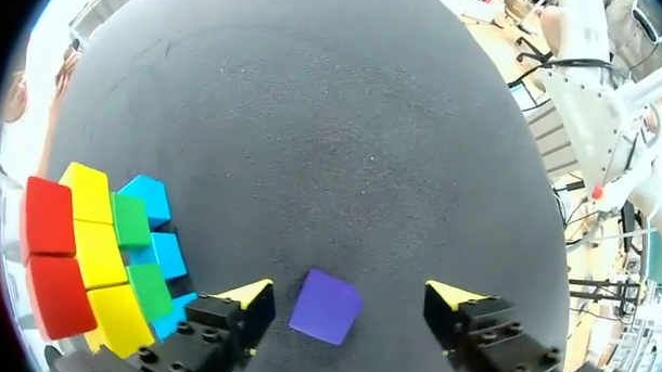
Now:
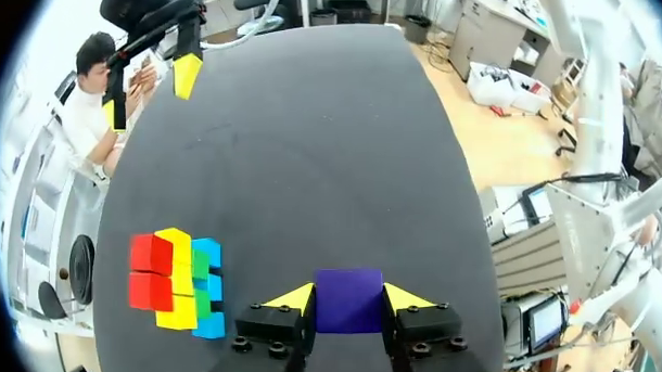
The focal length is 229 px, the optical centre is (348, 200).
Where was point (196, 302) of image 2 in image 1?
[137, 290]
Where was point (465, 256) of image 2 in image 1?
[504, 123]
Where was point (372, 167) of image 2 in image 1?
[361, 29]
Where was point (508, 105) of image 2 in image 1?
[460, 15]
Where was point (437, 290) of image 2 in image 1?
[491, 166]
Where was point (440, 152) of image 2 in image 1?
[434, 16]
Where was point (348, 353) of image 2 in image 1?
[408, 288]
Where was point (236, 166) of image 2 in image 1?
[171, 76]
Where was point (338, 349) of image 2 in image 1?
[392, 289]
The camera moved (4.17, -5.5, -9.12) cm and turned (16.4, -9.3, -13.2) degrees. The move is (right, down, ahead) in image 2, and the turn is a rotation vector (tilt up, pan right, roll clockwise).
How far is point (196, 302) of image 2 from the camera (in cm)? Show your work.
In image 1: (137, 290)
Lens distortion: too large to triangulate
Estimated depth ≈ 16.9 cm
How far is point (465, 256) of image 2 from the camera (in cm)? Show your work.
In image 1: (504, 123)
Lens distortion: too large to triangulate
Estimated depth ≈ 24.5 cm
